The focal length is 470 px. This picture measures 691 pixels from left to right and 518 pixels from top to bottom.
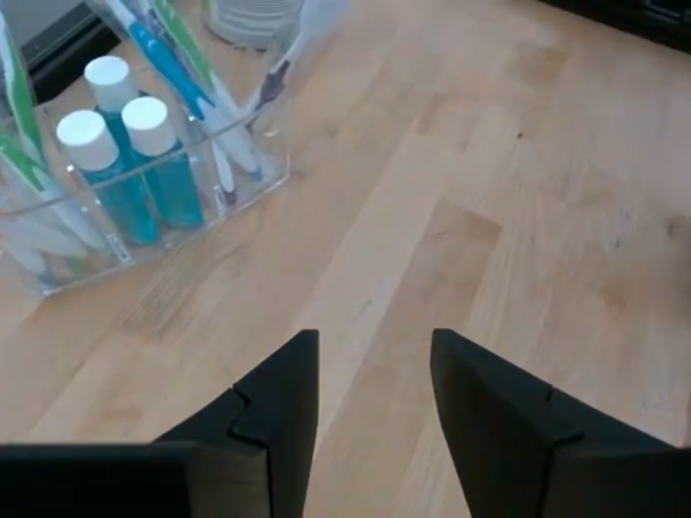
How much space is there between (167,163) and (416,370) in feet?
0.60

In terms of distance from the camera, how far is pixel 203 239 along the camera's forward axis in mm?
304

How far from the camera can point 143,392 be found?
0.25 m

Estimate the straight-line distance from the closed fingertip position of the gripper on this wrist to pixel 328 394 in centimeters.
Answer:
16.4

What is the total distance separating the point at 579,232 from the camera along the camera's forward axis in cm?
33.6

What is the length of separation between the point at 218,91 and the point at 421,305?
0.18 meters

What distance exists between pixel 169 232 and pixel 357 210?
0.414 feet

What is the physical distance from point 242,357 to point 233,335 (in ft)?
0.05

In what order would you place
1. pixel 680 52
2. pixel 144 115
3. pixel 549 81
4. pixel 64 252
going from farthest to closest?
pixel 680 52, pixel 549 81, pixel 64 252, pixel 144 115

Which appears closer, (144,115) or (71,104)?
(144,115)

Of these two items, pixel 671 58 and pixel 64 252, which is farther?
pixel 671 58

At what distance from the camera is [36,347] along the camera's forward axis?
259 millimetres

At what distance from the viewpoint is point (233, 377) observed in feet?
0.86

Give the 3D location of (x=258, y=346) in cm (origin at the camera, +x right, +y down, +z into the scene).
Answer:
(-5.2, 5.1, 27.3)

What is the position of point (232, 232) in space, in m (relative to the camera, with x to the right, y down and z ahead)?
(-0.075, -0.018, 0.308)

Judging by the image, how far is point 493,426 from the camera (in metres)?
0.07

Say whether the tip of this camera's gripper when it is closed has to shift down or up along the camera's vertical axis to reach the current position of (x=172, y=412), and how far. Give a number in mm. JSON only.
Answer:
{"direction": "down", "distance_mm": 64}

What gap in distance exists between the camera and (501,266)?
315mm

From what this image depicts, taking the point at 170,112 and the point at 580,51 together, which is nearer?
the point at 170,112

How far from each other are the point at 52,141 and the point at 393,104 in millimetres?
249

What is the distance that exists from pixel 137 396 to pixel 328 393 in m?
0.11

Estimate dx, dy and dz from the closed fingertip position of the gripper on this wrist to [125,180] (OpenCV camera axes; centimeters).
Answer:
(-12.1, -6.1, 12.8)

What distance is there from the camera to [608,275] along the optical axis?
320 millimetres

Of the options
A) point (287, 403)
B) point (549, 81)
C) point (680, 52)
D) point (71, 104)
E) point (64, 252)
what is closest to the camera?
point (287, 403)

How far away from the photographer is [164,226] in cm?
28.4

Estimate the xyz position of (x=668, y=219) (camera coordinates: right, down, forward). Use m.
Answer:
(0.238, -0.029, 0.348)

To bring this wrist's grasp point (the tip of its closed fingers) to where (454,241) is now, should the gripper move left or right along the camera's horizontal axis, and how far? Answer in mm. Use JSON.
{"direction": "right", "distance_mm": 67}
